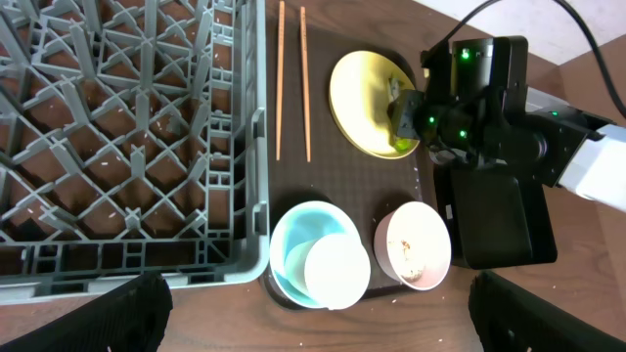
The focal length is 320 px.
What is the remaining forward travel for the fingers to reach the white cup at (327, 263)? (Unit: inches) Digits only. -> 7.1
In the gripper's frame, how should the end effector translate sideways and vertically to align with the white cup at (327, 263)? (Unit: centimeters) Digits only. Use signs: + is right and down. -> [+1.2, +14.8]
